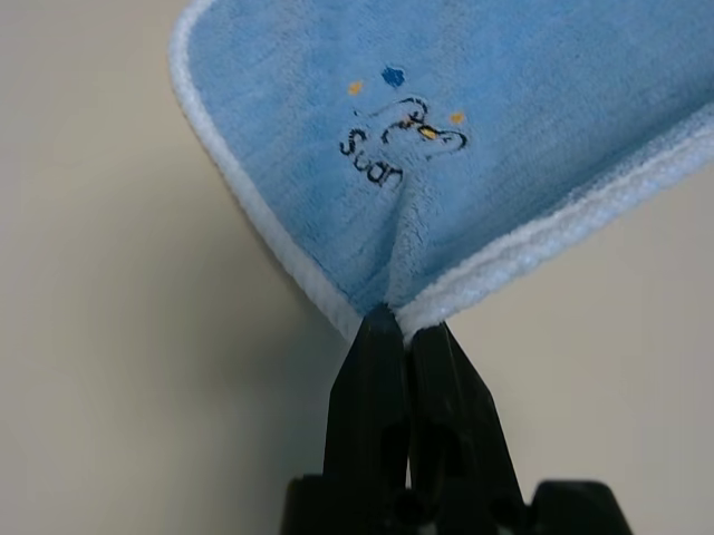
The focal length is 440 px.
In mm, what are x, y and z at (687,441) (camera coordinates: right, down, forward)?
(139, 73, 187)

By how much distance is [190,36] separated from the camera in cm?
18.9

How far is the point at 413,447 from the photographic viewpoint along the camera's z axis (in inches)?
3.26

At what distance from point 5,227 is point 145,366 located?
3.20 inches

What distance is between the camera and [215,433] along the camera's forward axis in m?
0.174

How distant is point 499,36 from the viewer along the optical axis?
0.180m

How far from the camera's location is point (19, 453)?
6.46 inches

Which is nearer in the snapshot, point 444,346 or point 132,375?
point 444,346

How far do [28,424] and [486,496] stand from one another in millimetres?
180

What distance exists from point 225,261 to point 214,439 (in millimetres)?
72

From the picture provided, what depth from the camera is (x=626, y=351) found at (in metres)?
0.192

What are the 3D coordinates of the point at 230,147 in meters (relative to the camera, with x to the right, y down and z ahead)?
(-0.049, -0.047, 0.168)

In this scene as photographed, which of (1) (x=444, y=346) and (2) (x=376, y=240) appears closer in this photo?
(1) (x=444, y=346)

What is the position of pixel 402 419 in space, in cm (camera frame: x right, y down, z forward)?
(0.7, 2.6, 7.7)

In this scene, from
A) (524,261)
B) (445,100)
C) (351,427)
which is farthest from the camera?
(445,100)

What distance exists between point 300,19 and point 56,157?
0.119 m

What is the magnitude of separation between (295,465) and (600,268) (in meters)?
0.157

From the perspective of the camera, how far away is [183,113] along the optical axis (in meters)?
0.187

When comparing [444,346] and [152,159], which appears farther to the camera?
[152,159]

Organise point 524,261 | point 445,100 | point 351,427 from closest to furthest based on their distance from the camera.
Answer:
1. point 351,427
2. point 524,261
3. point 445,100

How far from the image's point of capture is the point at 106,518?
16.3cm

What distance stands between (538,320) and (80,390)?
0.190 m

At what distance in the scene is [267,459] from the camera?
173 mm
